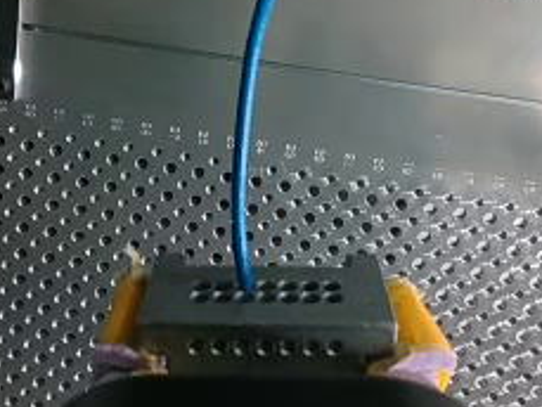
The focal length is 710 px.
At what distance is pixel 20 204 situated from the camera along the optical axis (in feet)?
1.647

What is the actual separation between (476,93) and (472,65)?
0.019 m

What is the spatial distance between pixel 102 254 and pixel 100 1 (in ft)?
0.573

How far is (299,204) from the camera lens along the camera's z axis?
1.613 ft

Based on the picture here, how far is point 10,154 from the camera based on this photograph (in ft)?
1.620

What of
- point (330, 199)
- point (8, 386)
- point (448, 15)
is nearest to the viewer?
point (448, 15)

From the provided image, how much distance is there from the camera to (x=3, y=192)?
50.0 cm

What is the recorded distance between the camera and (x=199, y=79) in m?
0.470

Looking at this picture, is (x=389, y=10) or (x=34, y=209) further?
(x=34, y=209)

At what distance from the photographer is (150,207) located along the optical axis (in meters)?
0.498

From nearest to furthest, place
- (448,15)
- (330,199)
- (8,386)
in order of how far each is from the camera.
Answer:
(448,15)
(330,199)
(8,386)

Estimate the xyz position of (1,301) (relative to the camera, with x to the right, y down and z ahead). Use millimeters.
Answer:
(-198, 72, 523)

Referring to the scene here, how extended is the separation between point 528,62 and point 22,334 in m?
0.402

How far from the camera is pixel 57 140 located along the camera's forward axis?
0.487m

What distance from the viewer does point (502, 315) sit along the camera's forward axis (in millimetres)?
501

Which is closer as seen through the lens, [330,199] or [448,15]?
[448,15]

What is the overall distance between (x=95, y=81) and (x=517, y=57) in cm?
27.4

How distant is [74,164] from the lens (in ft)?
1.611

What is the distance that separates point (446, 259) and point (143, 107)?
0.231 metres

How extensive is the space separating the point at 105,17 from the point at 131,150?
89 millimetres

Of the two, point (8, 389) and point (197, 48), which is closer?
point (197, 48)

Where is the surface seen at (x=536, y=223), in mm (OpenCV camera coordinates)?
(177, 13, 482)

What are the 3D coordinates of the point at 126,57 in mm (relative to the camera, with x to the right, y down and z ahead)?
(-96, -96, 469)
